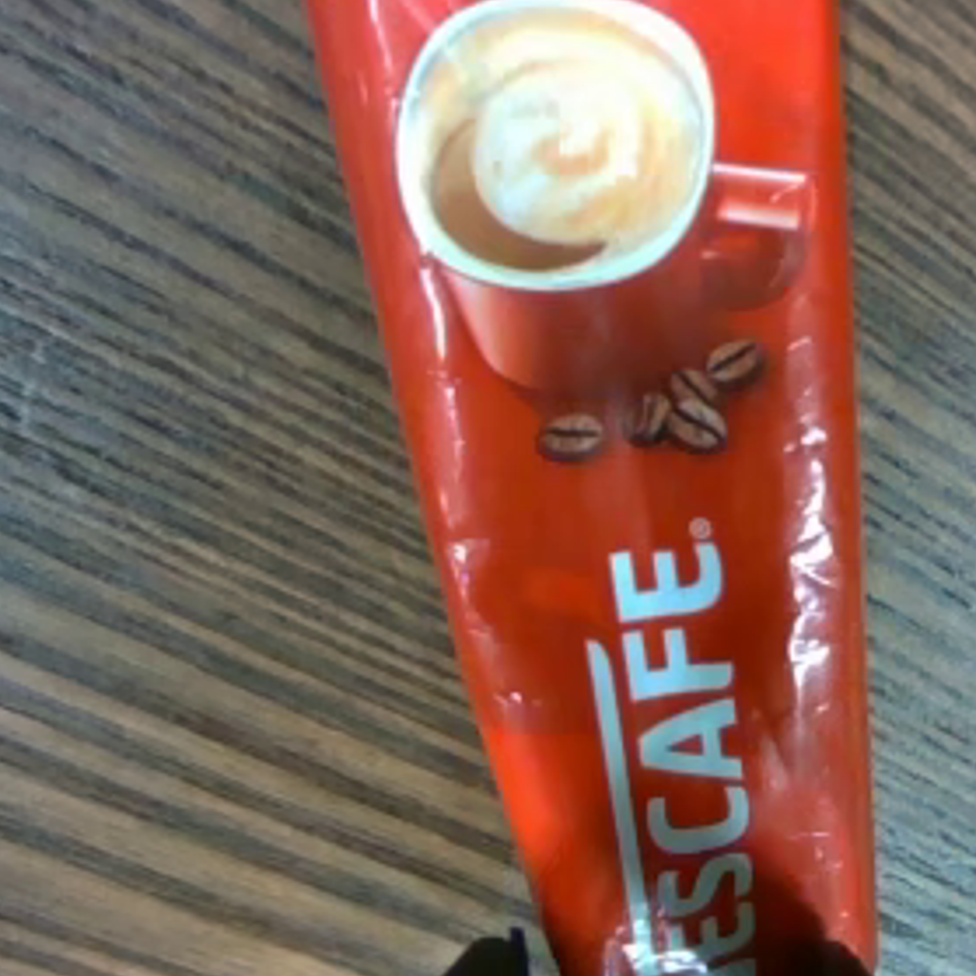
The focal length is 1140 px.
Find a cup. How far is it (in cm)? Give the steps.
Position in the image: (589, 330)
Opposite edges: (463, 12), (702, 349)
Size in the image = √((702 - 463)² + (349 - 12)²) = 413 px
True size ≈ 2.2 cm
Distance = focal length × true size / size in the image = 1140 × 2.2 / 413 = 6.1 cm
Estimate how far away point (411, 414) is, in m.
0.071
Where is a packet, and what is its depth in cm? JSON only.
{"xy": [582, 96], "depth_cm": 6.2}
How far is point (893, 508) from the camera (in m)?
0.091
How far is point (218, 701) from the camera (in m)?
0.091
